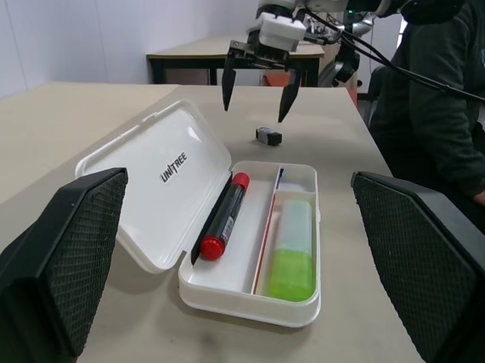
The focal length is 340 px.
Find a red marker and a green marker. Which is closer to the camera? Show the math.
Red marker: pixel (214, 242), depth ≈ 24.3 cm
Green marker: pixel (291, 277), depth ≈ 20.8 cm
Comparison: 20.8 < 24.3
Answer: green marker
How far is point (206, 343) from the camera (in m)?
0.19
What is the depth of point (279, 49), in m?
0.39
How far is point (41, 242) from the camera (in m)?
0.06
